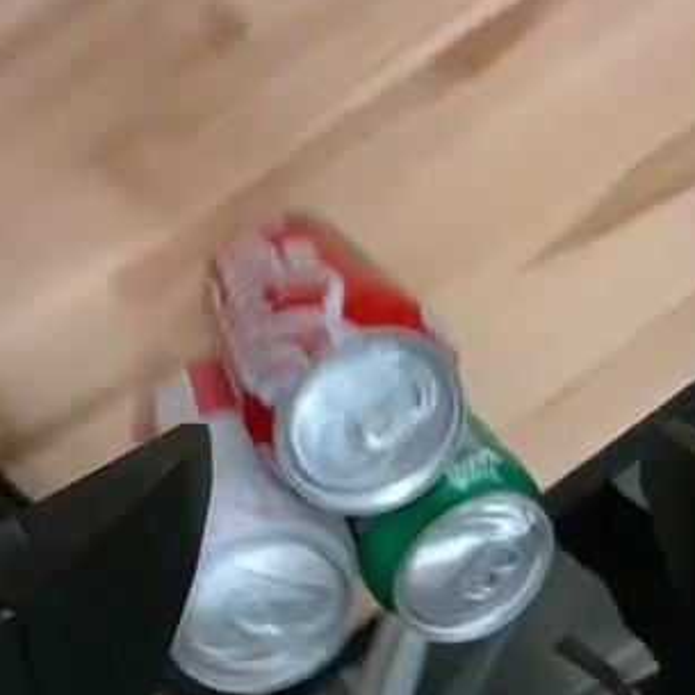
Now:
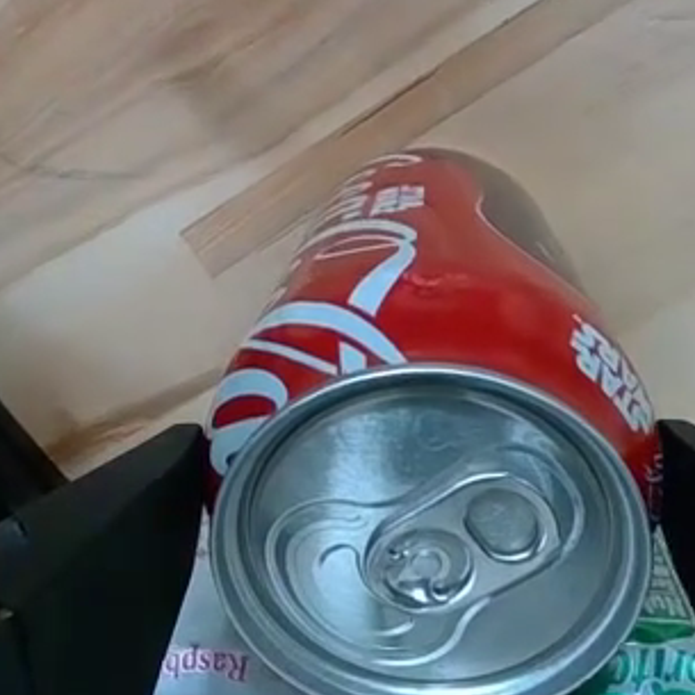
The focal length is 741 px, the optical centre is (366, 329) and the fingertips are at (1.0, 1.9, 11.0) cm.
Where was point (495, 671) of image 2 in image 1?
[409, 470]
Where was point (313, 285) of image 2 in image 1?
[288, 303]
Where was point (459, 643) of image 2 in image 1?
[393, 459]
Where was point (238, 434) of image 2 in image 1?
[276, 383]
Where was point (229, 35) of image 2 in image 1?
[147, 144]
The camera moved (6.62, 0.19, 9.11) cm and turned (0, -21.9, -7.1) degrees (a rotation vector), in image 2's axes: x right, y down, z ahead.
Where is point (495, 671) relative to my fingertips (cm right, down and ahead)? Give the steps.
Match in image 1: (409, 470)
Lens distortion: small
Corrected for the turn = (409, 470) rotated by (0, 21.9, 7.1) degrees = (693, 507)
Parallax in x = 693 − 495 = 198 px
Pixels from centre = 693 − 366 = 327 px
Depth = (focal length × move right − pixels from centre × move ahead) / parallax = (741 × 6.62 − 327 × 9.11) / 198 = (4905.42 − 2978.97) / 198 = 1926.45 / 198 = 9.7 cm
Right of the camera = (x − centre x) × depth / focal length = (495 − 366) × 9.7 / 741 = 1.7 cm
Down from the camera = (y − centre y) × depth / focal length = (671 − 329) × 9.7 / 741 = 4.5 cm
Offset = (right, down, depth) − fingertips = (1.7, 4.5, 9.7) − (1.0, 1.9, 11.0) = (0.7, 2.6, -1.3) cm
Is that point where the fingertips would close? no
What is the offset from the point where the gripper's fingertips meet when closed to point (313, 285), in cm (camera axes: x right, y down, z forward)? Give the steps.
Match in image 1: (288, 303)
Lens distortion: small
Corrected for the turn = (288, 303) rotated by (0, 21.9, 7.1) degrees = (580, 310)
Parallax in x = 580 − 313 = 267 px
Pixels from centre = 580 − 366 = 214 px
Depth = (focal length × move right − pixels from centre × move ahead) / parallax = (741 × 6.62 − 214 × 9.11) / 267 = (4905.42 − 1949.54) / 267 = 2955.88 / 267 = 11.1 cm
Right of the camera = (x − centre x) × depth / focal length = (313 − 366) × 11.1 / 741 = -0.8 cm
Down from the camera = (y − centre y) × depth / focal length = (285 − 329) × 11.1 / 741 = -0.7 cm
Offset = (right, down, depth) − fingertips = (-0.8, -0.7, 11.1) − (1.0, 1.9, 11.0) = (-1.8, -2.6, 0.1) cm
Is that point where the fingertips would close? no
